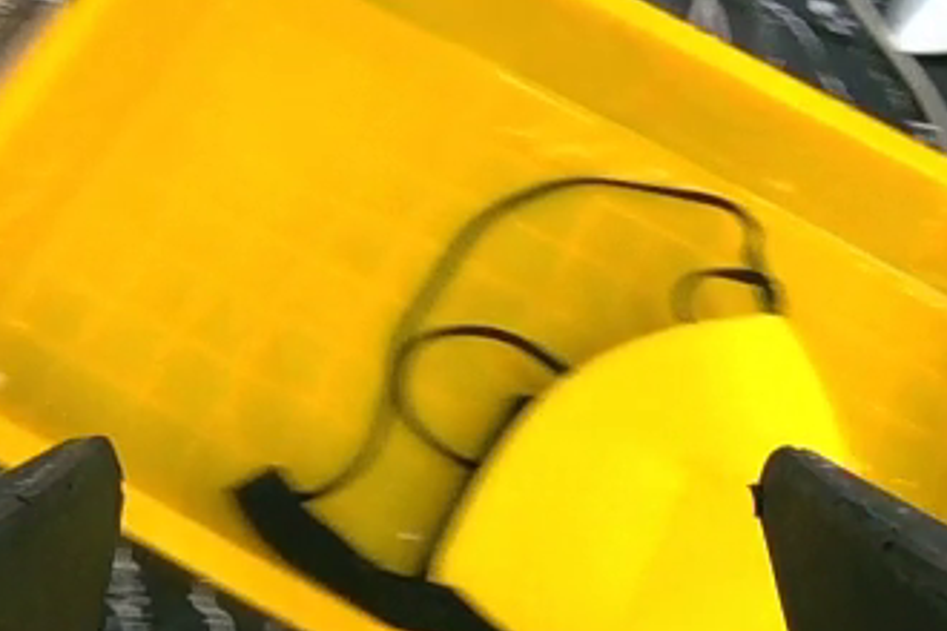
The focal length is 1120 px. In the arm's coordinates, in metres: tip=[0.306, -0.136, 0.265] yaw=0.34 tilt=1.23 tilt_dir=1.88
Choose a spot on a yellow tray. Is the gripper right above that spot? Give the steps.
Yellow tray: at (170, 248)
Spot straight below the gripper: (388, 626)
Gap right in the picture ≈ -0.082 m
Gap up in the picture ≈ 0.139 m
Picture right, in the arm's axes = (cos(yaw), sin(yaw)) = (cos(0.34), sin(0.34)) = (0.943, 0.333)
Picture up, in the arm's axes = (-sin(yaw), cos(yaw)) = (-0.333, 0.943)
Move = gap right × picture right + gap up × picture up = -0.082 × (0.943, 0.333) + 0.139 × (-0.333, 0.943) = (-0.124, 0.104) m
Goal = tip + move = (0.306, -0.136) + (-0.124, 0.104) = (0.182, -0.032) m
Length of the move = √((-0.124)² + 0.104²) = 0.162 m
Lined up (within 0.02 m)? 0.162 ≥ 0.02, so no
